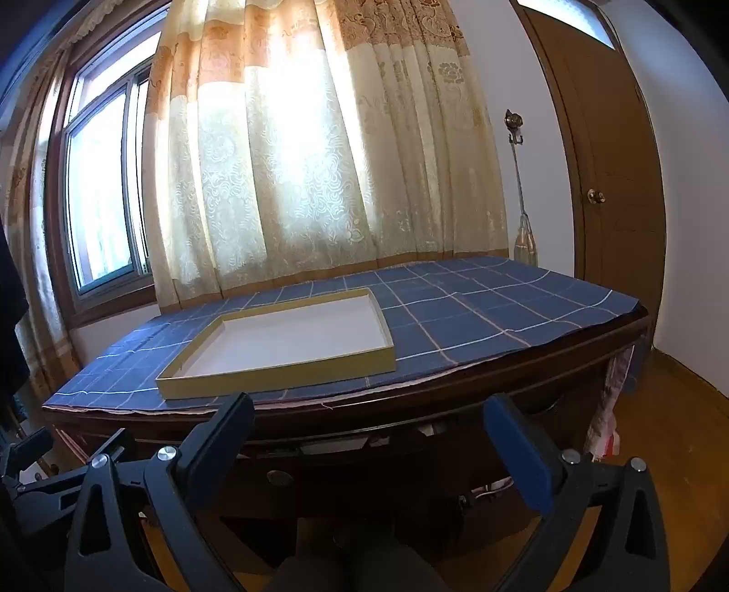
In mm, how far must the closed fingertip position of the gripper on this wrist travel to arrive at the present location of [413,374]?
162

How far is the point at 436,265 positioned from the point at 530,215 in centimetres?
41.3

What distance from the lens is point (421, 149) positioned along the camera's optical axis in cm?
67.1

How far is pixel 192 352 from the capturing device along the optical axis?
382mm

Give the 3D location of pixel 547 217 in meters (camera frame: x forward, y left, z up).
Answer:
(0.801, -0.636, 0.341)

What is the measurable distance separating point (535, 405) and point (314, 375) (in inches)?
12.42

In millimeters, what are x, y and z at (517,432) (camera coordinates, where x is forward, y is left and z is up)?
(80, -51, -41)

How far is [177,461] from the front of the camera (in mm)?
60

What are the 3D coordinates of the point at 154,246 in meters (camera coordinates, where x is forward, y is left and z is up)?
(0.689, 0.684, 0.217)

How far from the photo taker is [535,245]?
79.4cm

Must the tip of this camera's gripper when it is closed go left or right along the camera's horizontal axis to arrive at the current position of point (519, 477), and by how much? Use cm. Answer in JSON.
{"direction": "right", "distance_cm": 5.0}

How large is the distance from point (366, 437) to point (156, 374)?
0.35m

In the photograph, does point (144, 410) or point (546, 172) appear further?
point (546, 172)

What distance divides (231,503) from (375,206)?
73.5 centimetres

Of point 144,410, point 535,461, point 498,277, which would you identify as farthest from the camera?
point 498,277

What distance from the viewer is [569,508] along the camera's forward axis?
0.04 metres

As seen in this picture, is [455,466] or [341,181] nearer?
[455,466]

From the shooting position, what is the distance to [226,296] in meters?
0.79

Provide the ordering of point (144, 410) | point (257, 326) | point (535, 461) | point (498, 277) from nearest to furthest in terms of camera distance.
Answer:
point (535, 461) < point (144, 410) < point (257, 326) < point (498, 277)

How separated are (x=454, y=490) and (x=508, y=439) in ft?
1.01

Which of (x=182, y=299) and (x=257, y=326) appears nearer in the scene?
(x=257, y=326)

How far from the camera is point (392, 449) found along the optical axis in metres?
0.29

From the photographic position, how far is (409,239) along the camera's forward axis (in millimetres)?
771

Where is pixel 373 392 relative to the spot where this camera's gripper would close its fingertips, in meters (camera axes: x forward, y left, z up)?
(0.138, -0.005, -0.040)

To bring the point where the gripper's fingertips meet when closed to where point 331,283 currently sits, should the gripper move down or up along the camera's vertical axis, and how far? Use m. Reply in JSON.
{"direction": "up", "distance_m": 0.118}

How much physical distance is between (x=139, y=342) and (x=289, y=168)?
607 millimetres

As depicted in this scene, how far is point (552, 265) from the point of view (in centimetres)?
85.5
